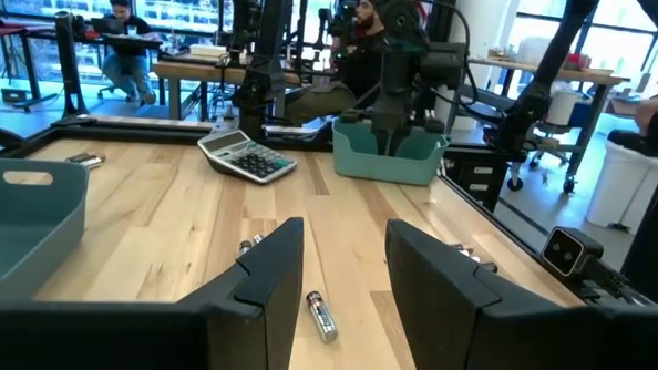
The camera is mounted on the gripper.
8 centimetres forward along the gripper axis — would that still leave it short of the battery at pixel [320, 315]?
Yes.
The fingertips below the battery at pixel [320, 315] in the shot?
No.
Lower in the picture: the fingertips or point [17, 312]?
Point [17, 312].
